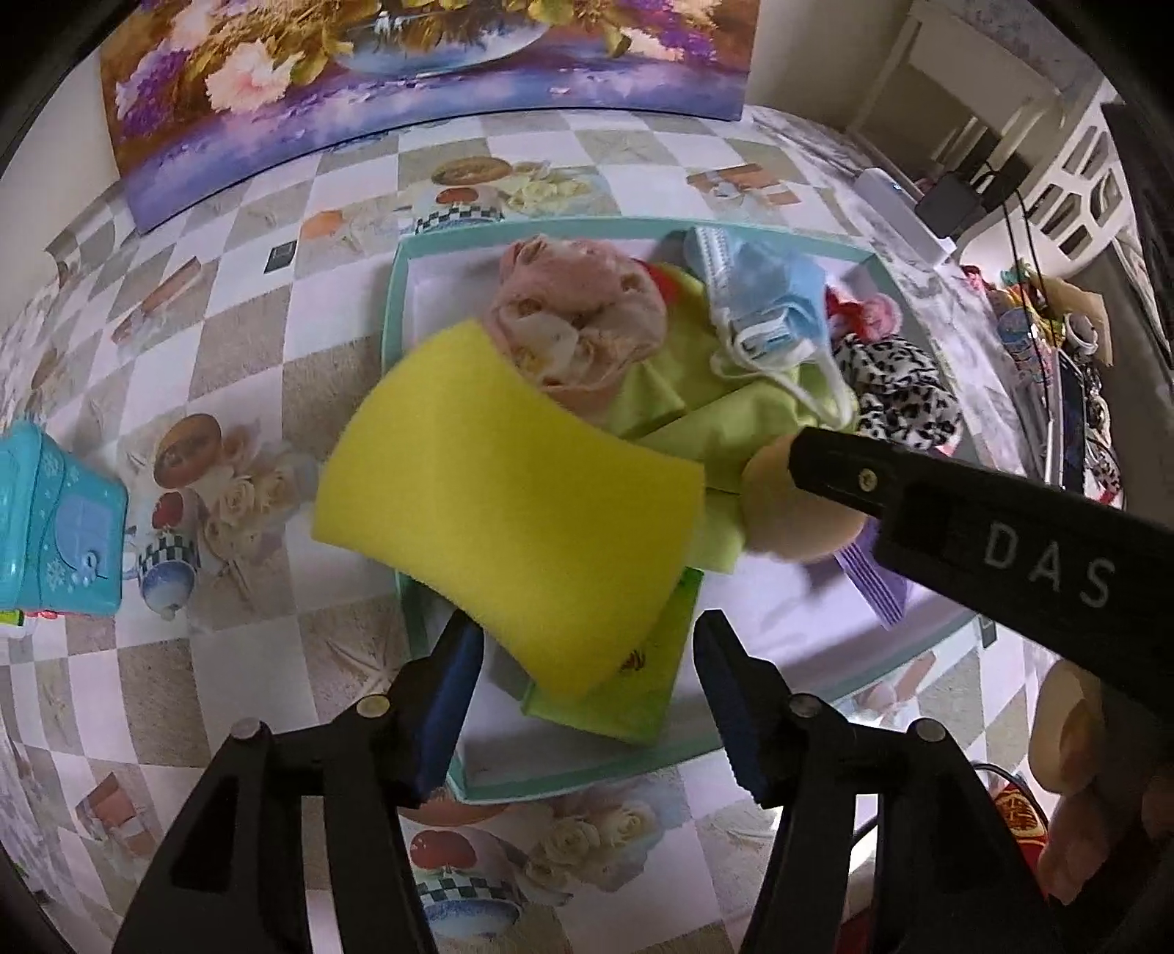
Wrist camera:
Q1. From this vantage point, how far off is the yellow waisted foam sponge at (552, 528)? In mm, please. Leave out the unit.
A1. 110

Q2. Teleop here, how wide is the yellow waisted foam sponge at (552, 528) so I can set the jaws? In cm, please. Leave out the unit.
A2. 5.6

